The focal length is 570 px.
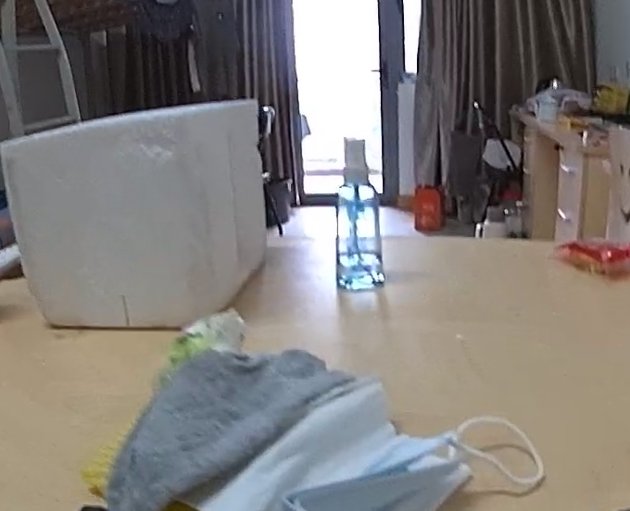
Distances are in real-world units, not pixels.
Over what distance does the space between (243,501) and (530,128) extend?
2752 millimetres

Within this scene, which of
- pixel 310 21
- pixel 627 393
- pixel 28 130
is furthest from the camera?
pixel 310 21

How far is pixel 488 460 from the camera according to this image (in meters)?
0.253

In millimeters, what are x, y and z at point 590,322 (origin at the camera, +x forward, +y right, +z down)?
(392, 208, 46)

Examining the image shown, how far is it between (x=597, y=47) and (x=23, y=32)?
349.3 centimetres

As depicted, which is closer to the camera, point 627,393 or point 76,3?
point 627,393

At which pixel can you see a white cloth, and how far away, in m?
(305, 469), 0.229 m

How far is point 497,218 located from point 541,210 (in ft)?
1.008

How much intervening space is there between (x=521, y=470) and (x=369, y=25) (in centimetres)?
386.5

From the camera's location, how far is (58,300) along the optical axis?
1.435 feet

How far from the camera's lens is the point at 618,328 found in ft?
1.250

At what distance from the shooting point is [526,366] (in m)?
0.340

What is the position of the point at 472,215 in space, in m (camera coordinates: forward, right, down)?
(3.418, 0.959, -0.264)

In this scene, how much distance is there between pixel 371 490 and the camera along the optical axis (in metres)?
0.194

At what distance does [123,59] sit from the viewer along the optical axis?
12.858ft

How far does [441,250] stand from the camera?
1.876 feet

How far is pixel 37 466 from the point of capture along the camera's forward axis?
0.886 feet

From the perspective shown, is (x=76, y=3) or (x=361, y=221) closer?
(x=361, y=221)
